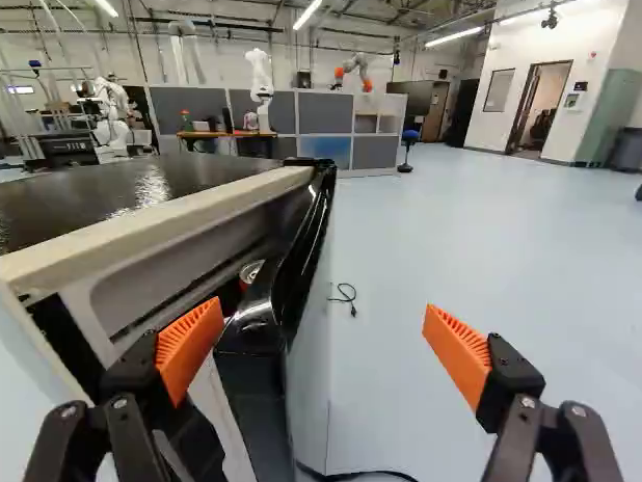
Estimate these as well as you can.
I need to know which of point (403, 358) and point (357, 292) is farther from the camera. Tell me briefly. It's point (357, 292).
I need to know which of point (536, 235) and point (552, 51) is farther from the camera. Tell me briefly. It's point (552, 51).
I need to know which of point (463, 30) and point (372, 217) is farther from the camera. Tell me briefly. It's point (463, 30).
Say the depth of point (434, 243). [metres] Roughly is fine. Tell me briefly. Close to 2.0 meters.
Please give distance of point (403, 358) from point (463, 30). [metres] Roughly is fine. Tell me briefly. Roughly 9.1 meters.
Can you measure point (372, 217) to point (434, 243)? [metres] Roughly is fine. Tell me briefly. My estimate is 0.7 meters.
